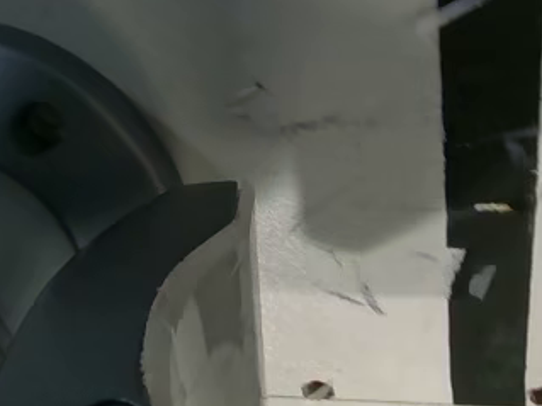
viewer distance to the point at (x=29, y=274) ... 15.1 cm.
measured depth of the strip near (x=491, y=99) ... 14.7 cm.
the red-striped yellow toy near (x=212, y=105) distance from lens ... Not found.
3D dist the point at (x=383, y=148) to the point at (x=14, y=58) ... 8.9 cm.
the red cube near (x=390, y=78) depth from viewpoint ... No red cube in this image.
